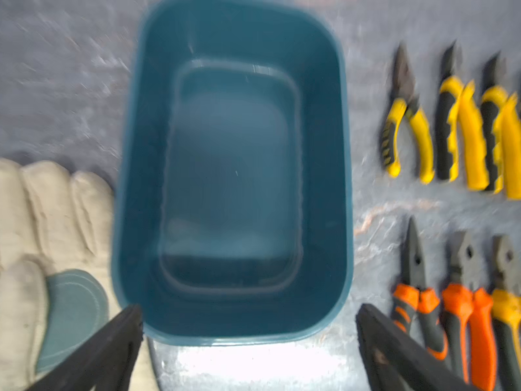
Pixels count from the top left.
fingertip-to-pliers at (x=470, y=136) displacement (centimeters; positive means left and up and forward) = -27.0, 2.6, 20.0
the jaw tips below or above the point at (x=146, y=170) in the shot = below
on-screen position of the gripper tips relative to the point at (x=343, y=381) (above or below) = above
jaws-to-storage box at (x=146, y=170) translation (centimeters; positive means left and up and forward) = 7.9, 2.4, 10.2
